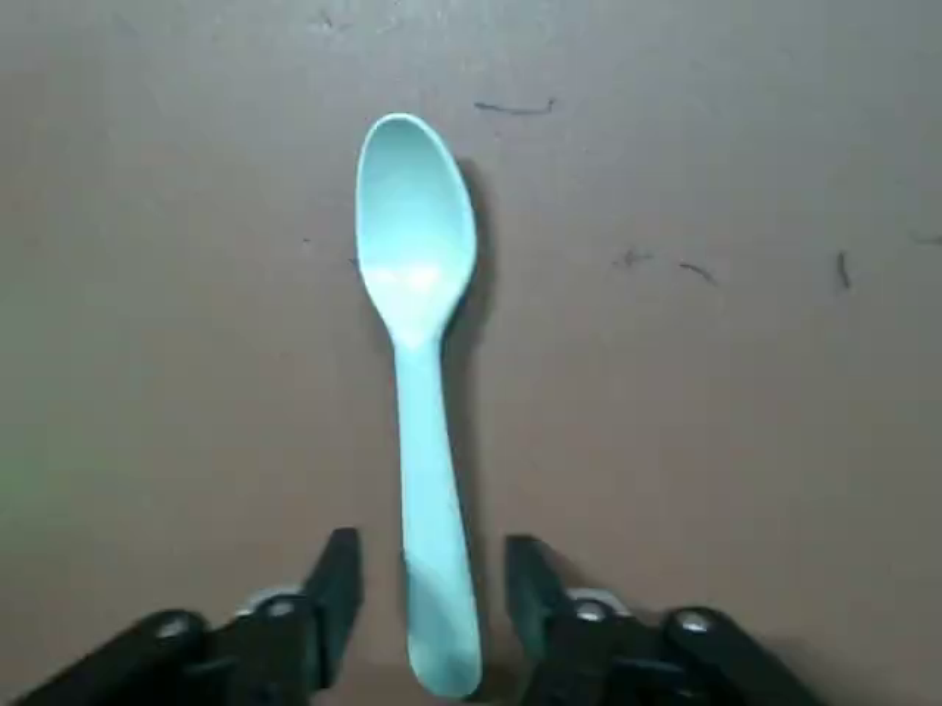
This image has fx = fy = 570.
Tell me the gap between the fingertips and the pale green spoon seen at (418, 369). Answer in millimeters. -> Around 53 millimeters, I'd say.
